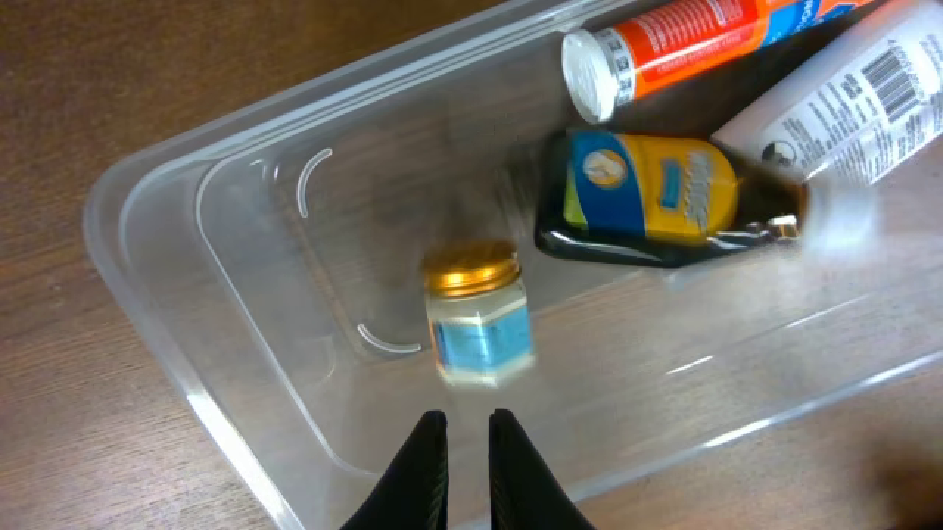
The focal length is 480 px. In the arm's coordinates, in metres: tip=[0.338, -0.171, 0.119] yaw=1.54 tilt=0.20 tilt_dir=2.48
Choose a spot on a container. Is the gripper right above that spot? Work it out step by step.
Container: pixel (267, 221)
Going straight down, the gripper lands at: (443, 285)
Gap right in the image ≈ -0.073 m
Gap up in the image ≈ 0.018 m
Image right, in the arm's axes = (cos(yaw), sin(yaw)) = (cos(1.54), sin(1.54)) = (0.031, 1.000)
Image up, in the arm's axes = (-sin(yaw), cos(yaw)) = (-1.000, 0.031)
Move = gap right × image right + gap up × image up = -0.073 × (0.031, 1.000) + 0.018 × (-1.000, 0.031) = (-0.020, -0.072) m
New position = tip + move = (0.338, -0.171) + (-0.020, -0.072) = (0.318, -0.243) m
Length of the move = √((-0.020)² + (-0.072)²) = 0.075 m
Lined up (within 0.02 m)? 0.075 ≥ 0.02, so no
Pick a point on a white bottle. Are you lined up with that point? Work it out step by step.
White bottle: pixel (849, 115)
Going straight down, the gripper lands at: (443, 285)
Gap right in the image ≈ 0.157 m
Gap up in the image ≈ 0.064 m
Image right, in the arm's axes = (cos(yaw), sin(yaw)) = (cos(1.54), sin(1.54)) = (0.031, 1.000)
Image up, in the arm's axes = (-sin(yaw), cos(yaw)) = (-1.000, 0.031)
Move = gap right × image right + gap up × image up = 0.157 × (0.031, 1.000) + 0.064 × (-1.000, 0.031) = (-0.059, 0.159) m
New position = tip + move = (0.338, -0.171) + (-0.059, 0.159) = (0.279, -0.012) m
Length of the move = √((-0.059)² + 0.159²) = 0.170 m
Lined up (within 0.02 m)? 0.170 ≥ 0.02, so no
